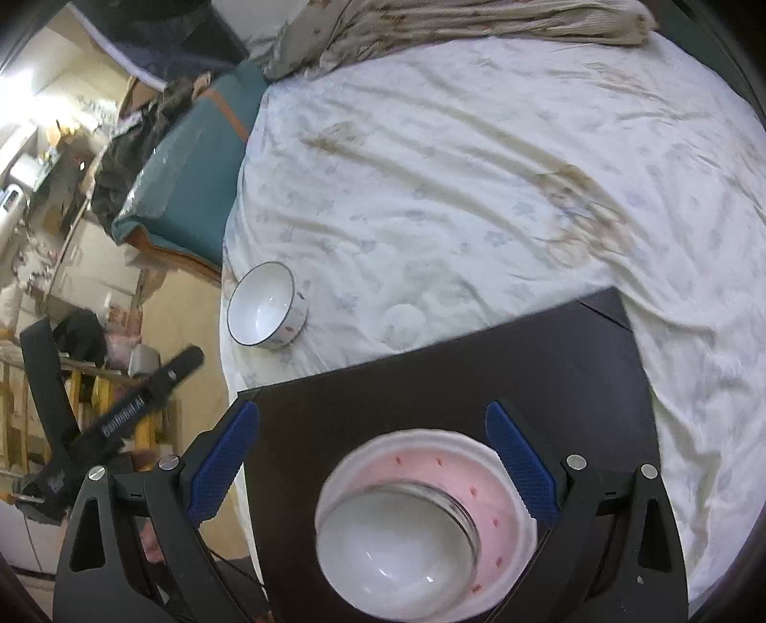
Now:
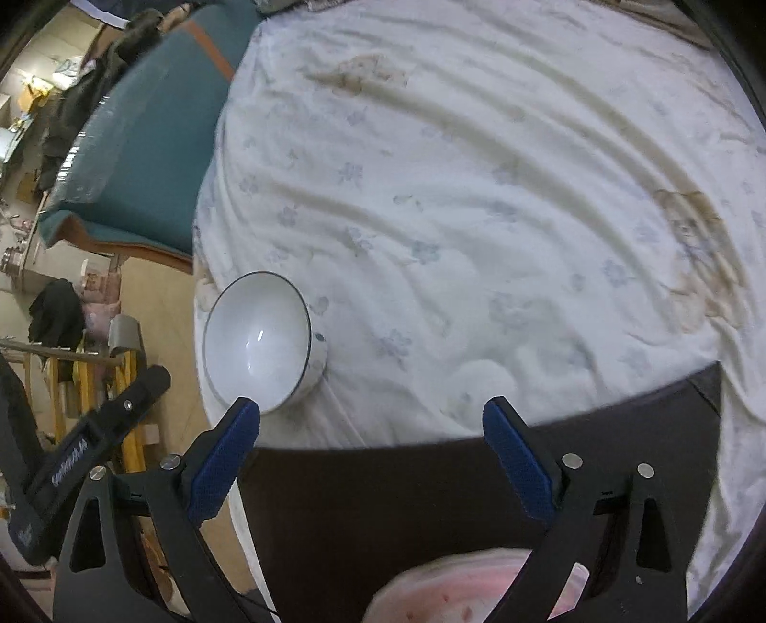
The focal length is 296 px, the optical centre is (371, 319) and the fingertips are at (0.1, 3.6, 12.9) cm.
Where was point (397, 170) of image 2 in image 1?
[353, 201]
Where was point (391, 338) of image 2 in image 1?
[345, 298]
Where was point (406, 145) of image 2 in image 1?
[360, 184]
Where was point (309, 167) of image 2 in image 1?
[300, 204]
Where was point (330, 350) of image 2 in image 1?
[309, 311]
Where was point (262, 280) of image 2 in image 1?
[269, 268]
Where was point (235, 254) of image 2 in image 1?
[252, 262]
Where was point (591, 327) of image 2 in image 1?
[475, 273]
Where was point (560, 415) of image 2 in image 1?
[458, 333]
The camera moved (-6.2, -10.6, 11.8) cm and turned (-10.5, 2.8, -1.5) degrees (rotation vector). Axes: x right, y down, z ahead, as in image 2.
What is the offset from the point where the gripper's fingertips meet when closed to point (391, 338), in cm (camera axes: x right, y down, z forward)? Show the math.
In image 1: (345, 298)
Lens distortion: small
With the camera's turn undone = (345, 298) rotated by (10.5, -2.8, 1.5) degrees = (331, 241)
Disparity in y = 241 - 338 = -97 px
Pixels from centre = 241 - 319 = -78 px
Depth = (focal length * move down - pixels from centre * move ahead) / disparity = (296 * (-10.6) - (-78) * 11.8) / (-97) = (-3137.6 - (-920.4)) / (-97) = -2217.2 / (-97) = 22.9 cm
Right of the camera = (x - centre x) * depth / focal length = (391 - 371) * 22.9 / 296 = 1.5 cm
Down from the camera = (y - centre y) * depth / focal length = (338 - 319) * 22.9 / 296 = 1.5 cm
From the fingertips = (right, down, depth) - fingertips = (1.5, 1.5, 22.9) - (0.1, 3.6, 12.9) = (1.4, -2.1, 10.0) cm
If I closed now, would that point be between the fingertips? no
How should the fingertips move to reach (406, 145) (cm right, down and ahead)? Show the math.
In image 1: (360, 184)
Lens distortion: too large to triangulate
Depth ≈ 23.9 cm
Right of the camera ≈ 3.3 cm
Down from the camera ≈ -16.1 cm
From the fingertips = (right, down, depth) - fingertips = (3.3, -16.1, 23.9) - (0.1, 3.6, 12.9) = (3.2, -19.7, 11.0) cm
If I closed now, would that point be between the fingertips? no
